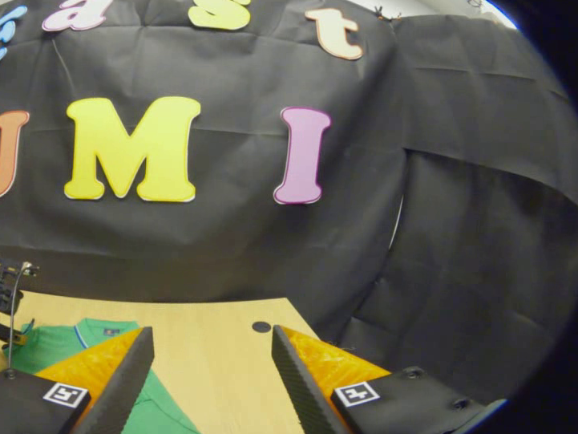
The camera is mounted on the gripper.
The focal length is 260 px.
distance camera to the point at (67, 333):
38.6 centimeters
nearest to cam (the point at (350, 304)|the point at (62, 78)):
The point at (62, 78)
the point at (301, 299) z-depth:
83.4 centimeters
the point at (260, 119) or the point at (83, 167) nearer camera:
The point at (83, 167)
the point at (143, 209)–the point at (260, 119) distance:
39.9 centimeters
the point at (143, 209) distance to camera:
56.1 centimeters
